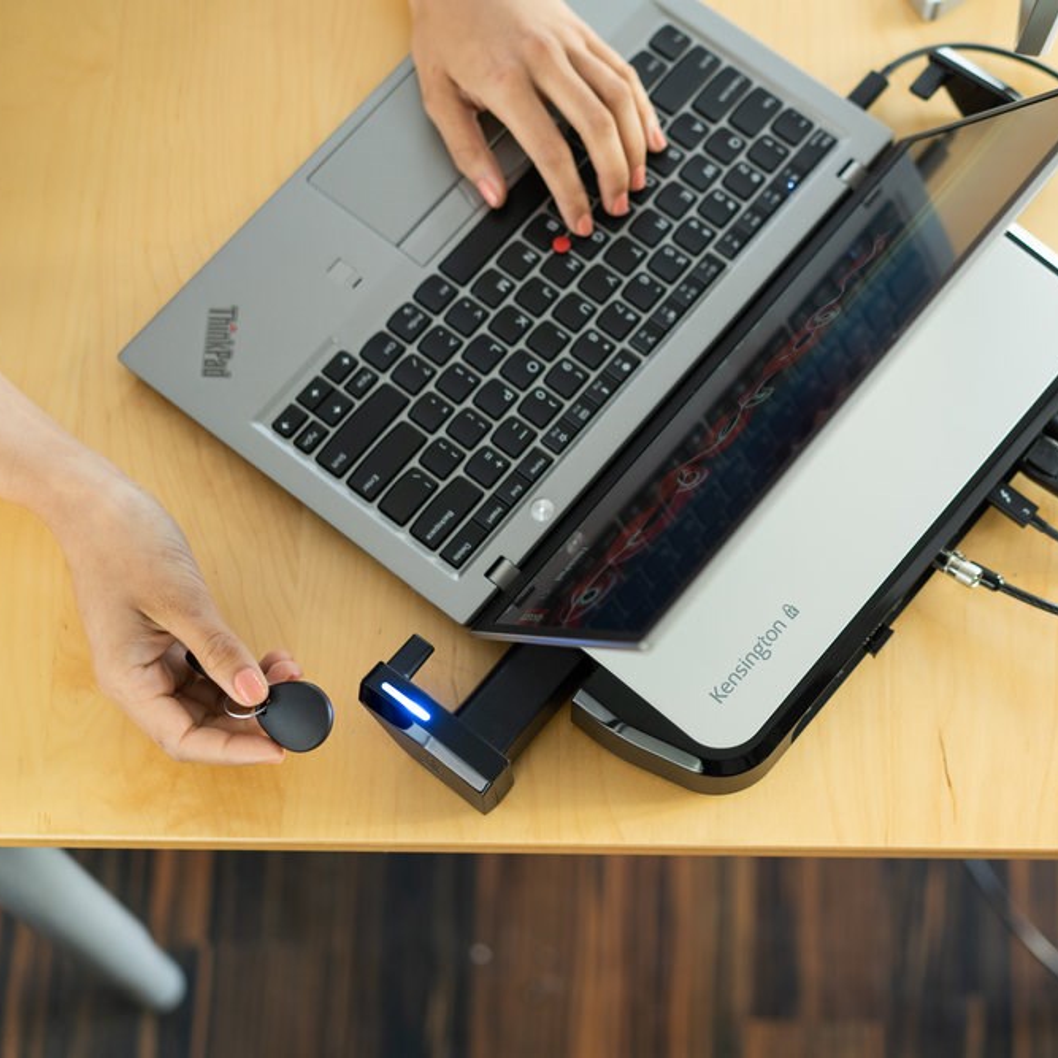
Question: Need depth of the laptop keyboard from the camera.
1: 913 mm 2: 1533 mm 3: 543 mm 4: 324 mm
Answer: 1: 913 mm

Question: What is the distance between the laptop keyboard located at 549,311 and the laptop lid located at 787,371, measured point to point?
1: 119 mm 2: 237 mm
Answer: 1: 119 mm

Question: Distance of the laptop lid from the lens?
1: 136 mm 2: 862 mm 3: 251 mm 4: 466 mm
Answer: 2: 862 mm

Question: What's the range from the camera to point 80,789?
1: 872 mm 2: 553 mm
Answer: 1: 872 mm

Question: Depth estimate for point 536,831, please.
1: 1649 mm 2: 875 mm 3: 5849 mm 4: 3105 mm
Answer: 2: 875 mm

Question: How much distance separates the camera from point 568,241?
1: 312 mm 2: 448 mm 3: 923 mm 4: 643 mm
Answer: 3: 923 mm

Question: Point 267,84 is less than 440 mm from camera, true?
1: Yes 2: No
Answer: 2: No

